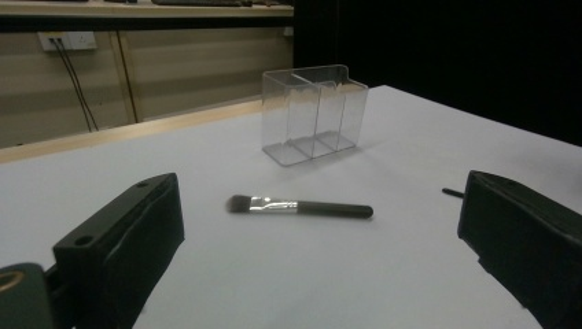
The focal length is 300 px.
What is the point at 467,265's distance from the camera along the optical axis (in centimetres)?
24.8

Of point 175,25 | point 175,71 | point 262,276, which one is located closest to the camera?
point 262,276

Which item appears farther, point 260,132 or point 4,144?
point 4,144

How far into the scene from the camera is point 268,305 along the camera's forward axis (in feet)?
0.676

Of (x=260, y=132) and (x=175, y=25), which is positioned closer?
(x=260, y=132)

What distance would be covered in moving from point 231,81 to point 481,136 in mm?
1415

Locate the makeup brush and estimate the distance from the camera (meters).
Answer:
(299, 206), 0.292 meters

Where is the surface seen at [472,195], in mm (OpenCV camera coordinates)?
(52, 9, 84)

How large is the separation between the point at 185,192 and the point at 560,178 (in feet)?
1.512

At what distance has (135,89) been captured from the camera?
1.372 metres

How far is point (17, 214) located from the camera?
0.262 m

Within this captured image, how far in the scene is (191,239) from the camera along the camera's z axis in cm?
25.3

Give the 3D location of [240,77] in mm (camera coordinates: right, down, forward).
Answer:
(-288, -498, 1694)

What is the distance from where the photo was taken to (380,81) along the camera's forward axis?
3.977 feet

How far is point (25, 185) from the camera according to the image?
0.297 m

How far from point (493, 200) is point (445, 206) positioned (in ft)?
0.874

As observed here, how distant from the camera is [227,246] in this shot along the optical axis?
0.250 metres

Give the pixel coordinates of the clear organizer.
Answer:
[313, 114]

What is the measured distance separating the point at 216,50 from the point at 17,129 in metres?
0.899
